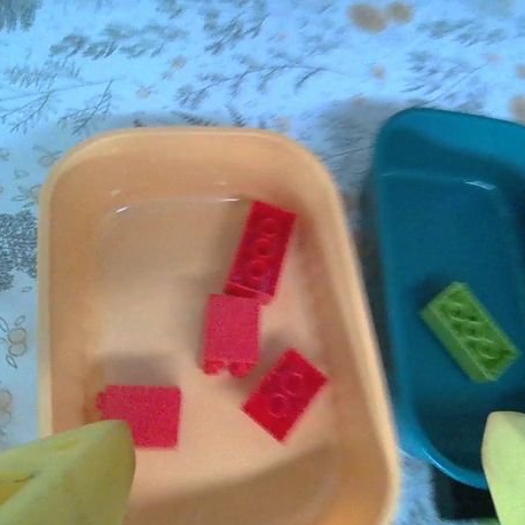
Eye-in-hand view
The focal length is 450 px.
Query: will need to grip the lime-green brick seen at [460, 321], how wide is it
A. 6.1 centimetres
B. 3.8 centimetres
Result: B
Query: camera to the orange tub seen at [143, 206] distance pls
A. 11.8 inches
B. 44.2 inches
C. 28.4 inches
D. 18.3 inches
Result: A
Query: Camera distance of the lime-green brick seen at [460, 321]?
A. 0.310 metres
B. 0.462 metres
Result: A
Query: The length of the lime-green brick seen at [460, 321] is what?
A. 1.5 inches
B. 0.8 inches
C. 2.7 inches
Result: C
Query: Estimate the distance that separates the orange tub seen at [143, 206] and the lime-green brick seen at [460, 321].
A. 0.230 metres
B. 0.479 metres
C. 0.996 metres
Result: A
